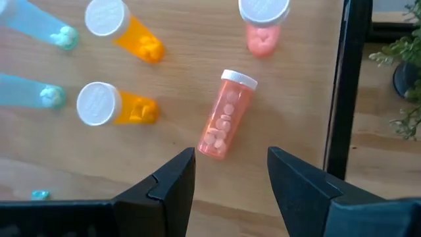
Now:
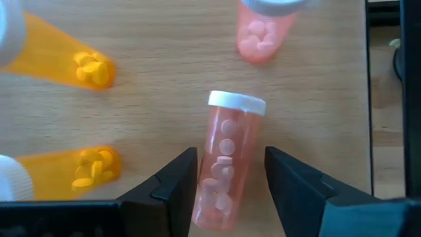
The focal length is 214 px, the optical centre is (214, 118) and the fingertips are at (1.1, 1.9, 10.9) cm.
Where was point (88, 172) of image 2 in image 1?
[139, 113]
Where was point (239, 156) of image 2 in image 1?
[234, 116]
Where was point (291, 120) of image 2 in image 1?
[275, 98]
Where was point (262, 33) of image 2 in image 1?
[264, 37]
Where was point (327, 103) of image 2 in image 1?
[302, 90]
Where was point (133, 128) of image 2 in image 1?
[170, 90]
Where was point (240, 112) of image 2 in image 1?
[239, 85]
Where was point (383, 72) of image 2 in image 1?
[382, 85]
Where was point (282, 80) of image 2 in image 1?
[274, 70]
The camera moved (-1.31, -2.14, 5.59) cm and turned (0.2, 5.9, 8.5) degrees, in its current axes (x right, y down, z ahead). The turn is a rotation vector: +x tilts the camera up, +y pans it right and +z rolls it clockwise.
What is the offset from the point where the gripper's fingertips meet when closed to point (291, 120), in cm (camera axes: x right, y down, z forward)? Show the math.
In image 1: (275, 98)
Lens distortion: small
Corrected for the turn = (275, 98) rotated by (-0.2, -5.9, -8.5) degrees = (248, 92)
Parallax in x = 248 − 291 = -43 px
Pixels from centre = 248 − 214 = 34 px
Depth = (focal length × move right − pixels from centre × move ahead) ÷ parallax = (214 × (-1.31) − 34 × 5.59) ÷ (-43) = (-280.34 − 190.06) ÷ (-43) = -470.4 ÷ (-43) = 10.9 cm
Right of the camera = (x − centre x) × depth ÷ focal length = (291 − 214) × 10.9 ÷ 214 = 3.9 cm
Down from the camera = (y − centre y) × depth ÷ focal length = (120 − 118) × 10.9 ÷ 214 = 0.1 cm
From the fingertips = (right, down, depth) − fingertips = (3.9, 0.1, 10.9) − (1.1, 1.9, 10.9) = (2.8, -1.8, 0.0) cm
Would closing now pinch that exact spot? maybe
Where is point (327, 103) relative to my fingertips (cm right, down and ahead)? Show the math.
In image 1: (302, 90)
Lens distortion: small
Corrected for the turn = (302, 90) rotated by (-0.2, -5.9, -8.5) degrees = (272, 81)
Parallax in x = 272 − 327 = -55 px
Pixels from centre = 272 − 214 = 58 px
Depth = (focal length × move right − pixels from centre × move ahead) ÷ parallax = (214 × (-1.31) − 58 × 5.59) ÷ (-55) = (-280.34 − 324.22) ÷ (-55) = -604.56 ÷ (-55) = 11.0 cm
Right of the camera = (x − centre x) × depth ÷ focal length = (327 − 214) × 11.0 ÷ 214 = 5.8 cm
Down from the camera = (y − centre y) × depth ÷ focal length = (103 − 118) × 11.0 ÷ 214 = -0.8 cm
From the fingertips = (right, down, depth) − fingertips = (5.8, -0.8, 11.0) − (1.1, 1.9, 10.9) = (4.7, -2.7, 0.1) cm
Would closing now pinch that exact spot? no
